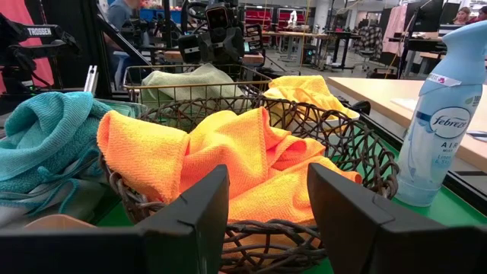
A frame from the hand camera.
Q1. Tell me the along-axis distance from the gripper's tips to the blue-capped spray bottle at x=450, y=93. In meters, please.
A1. 0.197 m.

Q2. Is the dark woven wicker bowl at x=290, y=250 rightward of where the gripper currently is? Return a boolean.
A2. True

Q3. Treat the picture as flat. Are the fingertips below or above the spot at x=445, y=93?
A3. Below.

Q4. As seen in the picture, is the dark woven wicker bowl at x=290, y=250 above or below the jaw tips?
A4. Below.

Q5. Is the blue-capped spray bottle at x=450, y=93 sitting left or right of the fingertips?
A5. Right.

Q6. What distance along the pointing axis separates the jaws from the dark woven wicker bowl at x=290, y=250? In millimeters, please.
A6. 29 mm.

